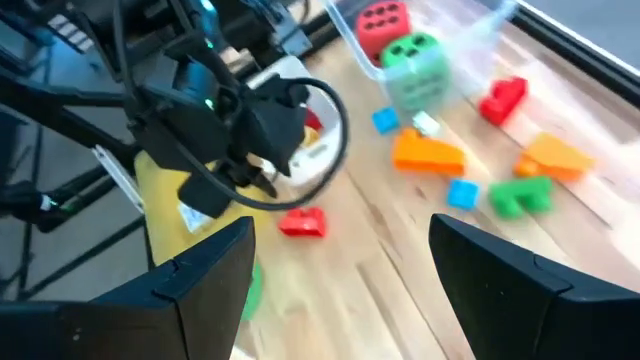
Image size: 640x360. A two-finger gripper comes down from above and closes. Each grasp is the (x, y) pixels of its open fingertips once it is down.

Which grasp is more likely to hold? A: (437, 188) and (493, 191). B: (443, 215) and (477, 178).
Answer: B

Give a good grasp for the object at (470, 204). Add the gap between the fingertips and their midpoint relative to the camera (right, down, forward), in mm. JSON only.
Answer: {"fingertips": [[434, 215], [488, 177]], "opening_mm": 86, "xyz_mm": [189, 24, 428]}

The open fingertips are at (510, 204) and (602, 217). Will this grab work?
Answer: No

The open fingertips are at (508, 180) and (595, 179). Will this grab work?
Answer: Yes

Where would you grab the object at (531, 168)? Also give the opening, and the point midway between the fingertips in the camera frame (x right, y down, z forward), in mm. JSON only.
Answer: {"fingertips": [[504, 166], [559, 201]], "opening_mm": 72, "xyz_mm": [264, 6, 400]}

